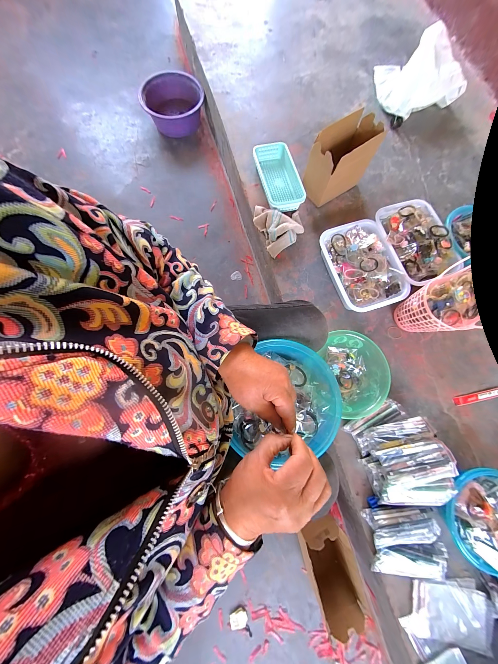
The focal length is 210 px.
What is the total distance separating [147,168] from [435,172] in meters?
1.270

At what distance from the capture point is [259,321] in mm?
420

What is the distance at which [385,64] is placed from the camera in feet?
3.136

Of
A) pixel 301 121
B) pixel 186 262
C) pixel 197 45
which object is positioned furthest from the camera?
pixel 197 45

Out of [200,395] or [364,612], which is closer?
[200,395]

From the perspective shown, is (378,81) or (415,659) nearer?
(415,659)

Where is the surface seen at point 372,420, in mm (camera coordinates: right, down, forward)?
(352, 253, 608)

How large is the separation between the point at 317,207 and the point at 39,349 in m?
0.892

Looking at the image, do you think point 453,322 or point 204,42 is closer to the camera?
point 453,322

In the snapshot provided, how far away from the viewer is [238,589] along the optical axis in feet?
2.286

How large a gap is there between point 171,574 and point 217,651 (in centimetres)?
88.1

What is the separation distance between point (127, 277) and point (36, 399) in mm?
126

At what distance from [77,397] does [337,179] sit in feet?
2.882

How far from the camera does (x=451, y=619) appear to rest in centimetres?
55.2

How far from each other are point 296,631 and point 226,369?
3.403 ft

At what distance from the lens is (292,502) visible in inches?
7.51

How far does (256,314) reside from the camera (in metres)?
0.432

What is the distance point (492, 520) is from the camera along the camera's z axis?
525mm

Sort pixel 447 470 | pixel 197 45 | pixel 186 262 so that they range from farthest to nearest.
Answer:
pixel 197 45
pixel 447 470
pixel 186 262

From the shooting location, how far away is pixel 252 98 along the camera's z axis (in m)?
0.892

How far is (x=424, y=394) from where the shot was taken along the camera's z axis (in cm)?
65.4

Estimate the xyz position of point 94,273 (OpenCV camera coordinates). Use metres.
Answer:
(-0.127, -0.048, 0.175)

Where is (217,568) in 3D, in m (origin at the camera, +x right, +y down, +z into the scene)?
(-0.030, 0.231, 0.208)
